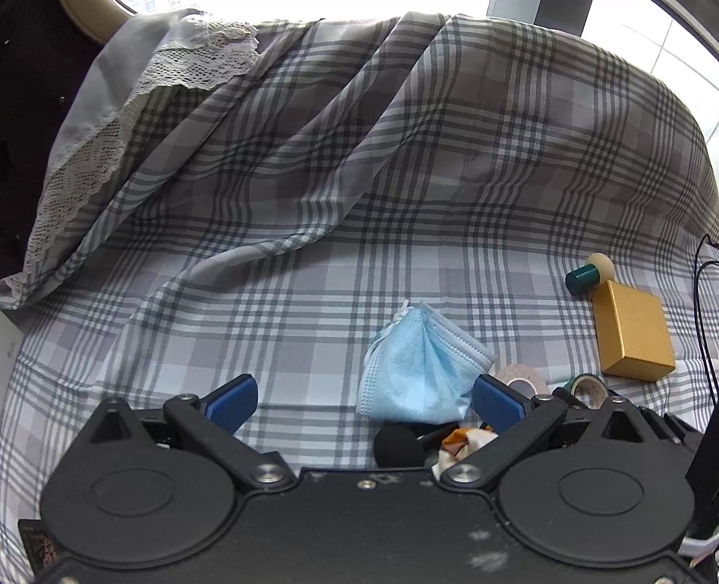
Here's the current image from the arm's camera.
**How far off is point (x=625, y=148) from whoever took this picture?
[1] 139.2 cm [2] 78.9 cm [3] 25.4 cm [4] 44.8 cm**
3

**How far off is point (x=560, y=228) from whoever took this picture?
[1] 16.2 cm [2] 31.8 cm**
2

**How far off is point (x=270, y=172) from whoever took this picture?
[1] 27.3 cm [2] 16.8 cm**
1

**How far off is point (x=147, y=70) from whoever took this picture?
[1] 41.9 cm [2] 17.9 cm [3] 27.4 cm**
2

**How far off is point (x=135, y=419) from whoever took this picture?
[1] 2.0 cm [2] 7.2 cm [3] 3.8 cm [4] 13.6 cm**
2

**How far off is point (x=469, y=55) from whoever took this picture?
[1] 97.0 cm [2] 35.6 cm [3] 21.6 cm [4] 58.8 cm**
3

